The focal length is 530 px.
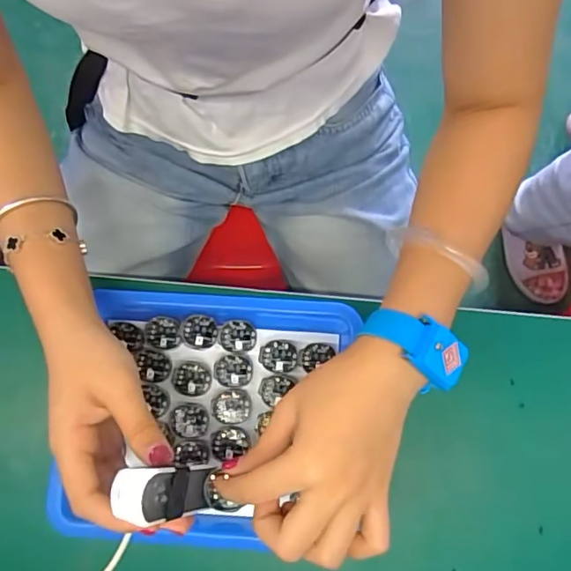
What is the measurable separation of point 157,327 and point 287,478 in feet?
0.585

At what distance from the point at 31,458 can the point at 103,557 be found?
0.092m

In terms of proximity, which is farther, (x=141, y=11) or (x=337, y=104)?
(x=337, y=104)

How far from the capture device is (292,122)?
47.0cm

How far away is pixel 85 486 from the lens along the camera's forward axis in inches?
11.15

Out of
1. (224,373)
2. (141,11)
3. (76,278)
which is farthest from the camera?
(224,373)

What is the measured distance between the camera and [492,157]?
32.5cm

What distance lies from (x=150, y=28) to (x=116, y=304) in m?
0.208

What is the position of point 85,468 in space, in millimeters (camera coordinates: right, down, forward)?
(-108, 99, 287)

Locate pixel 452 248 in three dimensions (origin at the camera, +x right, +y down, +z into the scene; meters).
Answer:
(0.102, -0.023, 0.324)

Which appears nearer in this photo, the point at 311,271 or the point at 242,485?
the point at 242,485

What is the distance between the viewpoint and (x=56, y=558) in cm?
38.7

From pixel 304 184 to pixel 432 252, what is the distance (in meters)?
0.253

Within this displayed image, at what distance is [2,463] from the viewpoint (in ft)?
1.332

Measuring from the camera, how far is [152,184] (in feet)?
1.781

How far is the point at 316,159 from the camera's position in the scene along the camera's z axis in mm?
513

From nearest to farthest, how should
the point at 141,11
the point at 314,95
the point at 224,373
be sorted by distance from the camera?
the point at 141,11 < the point at 224,373 < the point at 314,95

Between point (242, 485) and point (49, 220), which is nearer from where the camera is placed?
point (242, 485)

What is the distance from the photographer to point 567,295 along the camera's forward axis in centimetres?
107.1

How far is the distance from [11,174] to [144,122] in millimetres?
164

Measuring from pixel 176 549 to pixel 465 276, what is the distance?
0.278m

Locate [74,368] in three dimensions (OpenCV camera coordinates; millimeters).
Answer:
(-123, 49, 311)

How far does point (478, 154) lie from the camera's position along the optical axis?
331 mm
